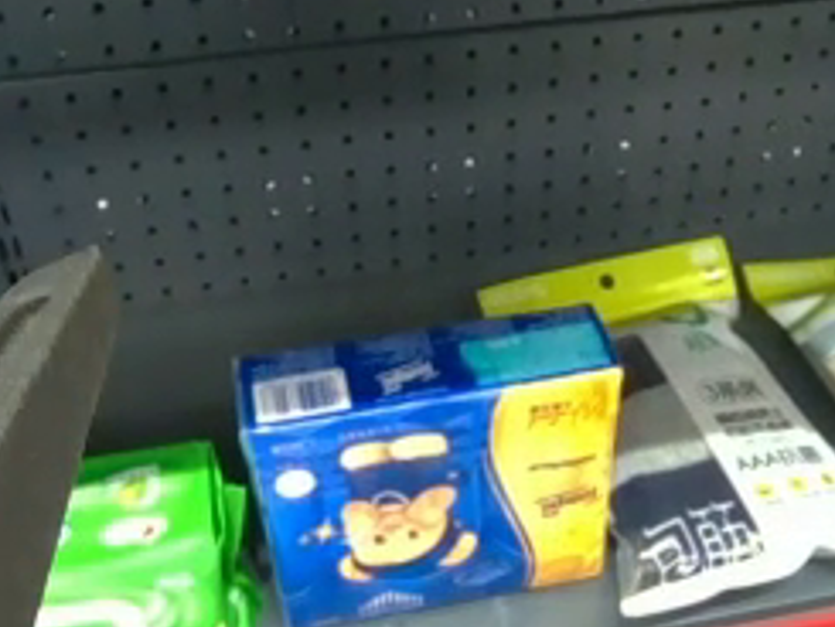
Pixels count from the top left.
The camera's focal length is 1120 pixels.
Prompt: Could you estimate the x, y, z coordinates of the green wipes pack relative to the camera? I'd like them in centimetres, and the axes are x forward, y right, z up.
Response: (46.5, -13.3, -10.6)

